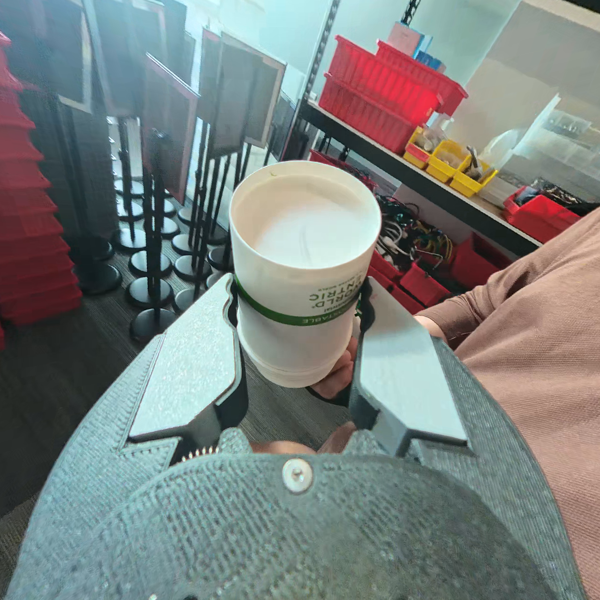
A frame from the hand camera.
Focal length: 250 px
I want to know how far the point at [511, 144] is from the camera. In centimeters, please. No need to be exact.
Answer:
approximately 103 cm
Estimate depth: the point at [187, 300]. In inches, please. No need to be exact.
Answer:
approximately 60 in
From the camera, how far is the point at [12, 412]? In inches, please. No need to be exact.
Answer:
approximately 37 in
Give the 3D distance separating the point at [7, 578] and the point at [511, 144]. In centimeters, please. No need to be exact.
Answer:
approximately 223 cm
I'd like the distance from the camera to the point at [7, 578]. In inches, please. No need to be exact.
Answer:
approximately 28 in
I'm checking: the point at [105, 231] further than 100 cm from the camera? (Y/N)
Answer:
Y
